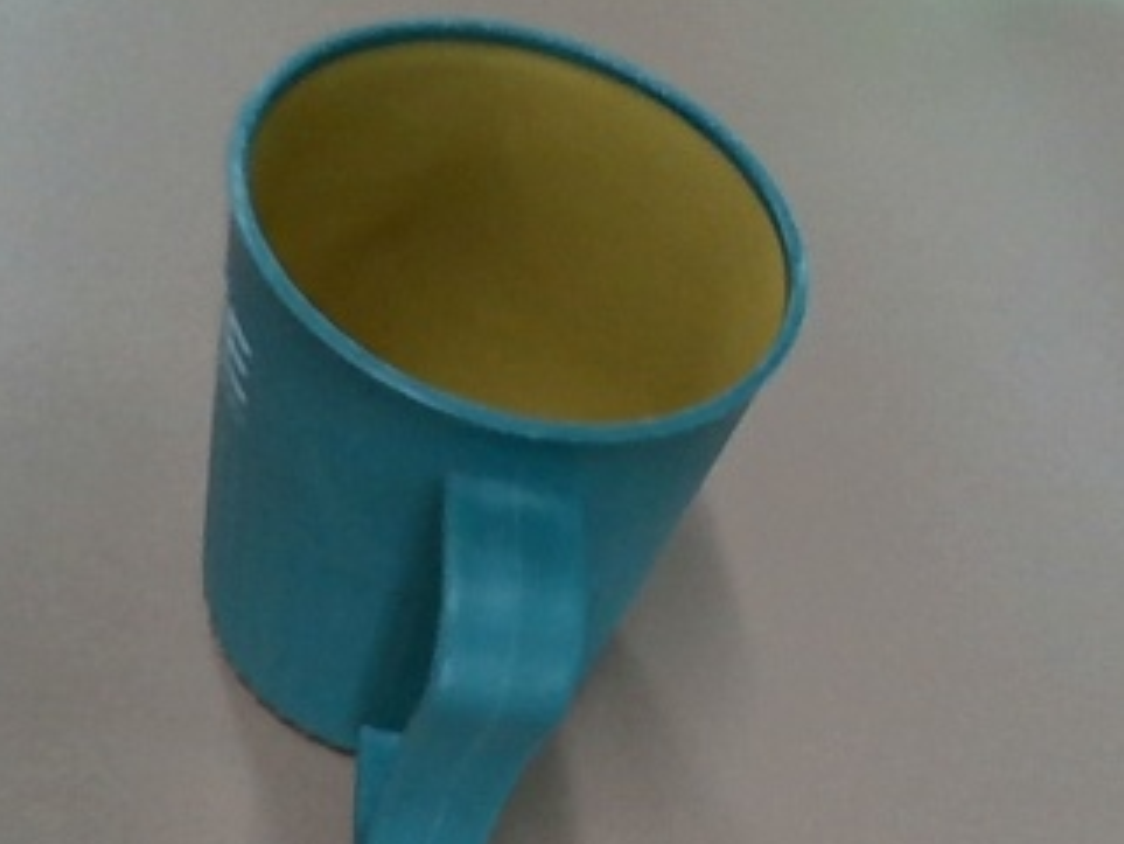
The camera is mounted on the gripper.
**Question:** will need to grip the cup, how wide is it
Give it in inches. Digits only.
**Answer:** 2.7

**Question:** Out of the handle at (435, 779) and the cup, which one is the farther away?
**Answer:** cup

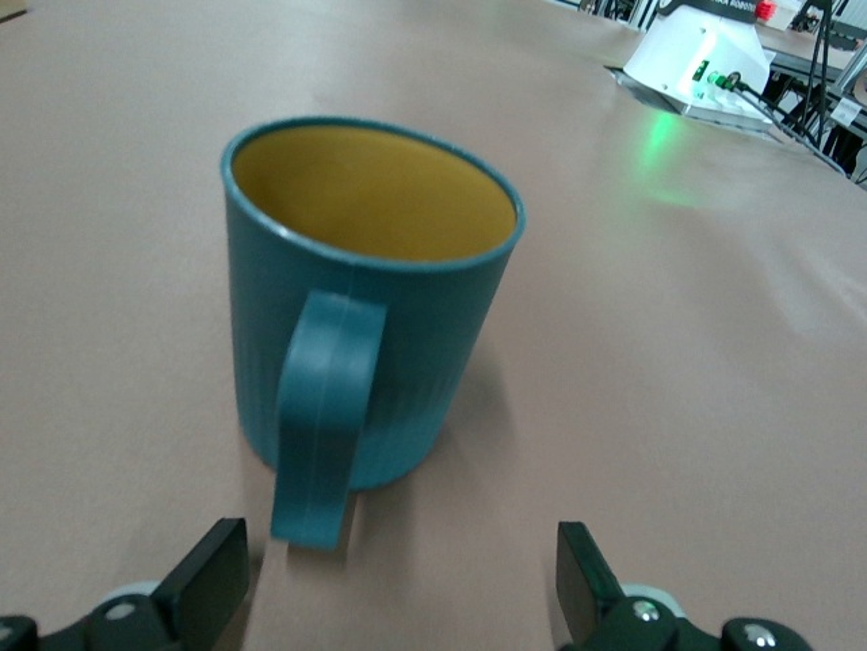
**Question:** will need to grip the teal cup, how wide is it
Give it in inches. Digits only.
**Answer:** 2.7

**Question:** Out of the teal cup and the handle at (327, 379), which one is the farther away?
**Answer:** teal cup

